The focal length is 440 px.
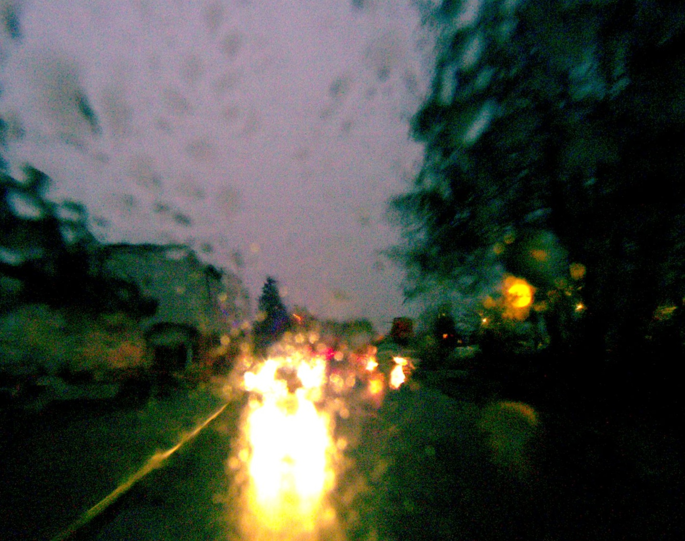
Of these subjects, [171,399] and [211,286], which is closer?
[171,399]

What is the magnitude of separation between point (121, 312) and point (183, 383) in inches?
170

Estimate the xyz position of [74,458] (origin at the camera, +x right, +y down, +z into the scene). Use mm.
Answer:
(-4135, 2844, 5896)

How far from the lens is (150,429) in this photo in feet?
28.0

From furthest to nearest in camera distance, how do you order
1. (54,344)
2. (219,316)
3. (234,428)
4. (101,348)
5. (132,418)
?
1. (219,316)
2. (101,348)
3. (54,344)
4. (132,418)
5. (234,428)

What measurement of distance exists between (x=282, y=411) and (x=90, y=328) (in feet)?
28.5

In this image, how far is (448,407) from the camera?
12.9 metres

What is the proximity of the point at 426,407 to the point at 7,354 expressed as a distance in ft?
45.1

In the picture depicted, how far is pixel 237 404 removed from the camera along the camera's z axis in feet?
43.8

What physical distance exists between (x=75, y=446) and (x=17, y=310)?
948 cm

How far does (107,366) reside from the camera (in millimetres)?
17297

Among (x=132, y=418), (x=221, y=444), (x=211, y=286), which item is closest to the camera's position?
(x=221, y=444)

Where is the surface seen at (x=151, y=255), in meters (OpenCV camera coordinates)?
(-14.87, -1.34, 33.22)

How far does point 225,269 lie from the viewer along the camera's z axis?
4535 centimetres

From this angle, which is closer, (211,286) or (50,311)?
(50,311)

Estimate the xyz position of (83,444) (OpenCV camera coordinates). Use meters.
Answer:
(-4.54, 2.98, 6.75)

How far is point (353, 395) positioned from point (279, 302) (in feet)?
201

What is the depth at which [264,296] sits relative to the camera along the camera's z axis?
7695cm

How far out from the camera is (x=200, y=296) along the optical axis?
32.8m

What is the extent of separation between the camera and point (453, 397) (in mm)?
15551

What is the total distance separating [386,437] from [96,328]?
14.0m

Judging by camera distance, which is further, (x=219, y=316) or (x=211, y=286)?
(x=219, y=316)

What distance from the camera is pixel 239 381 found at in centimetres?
2209
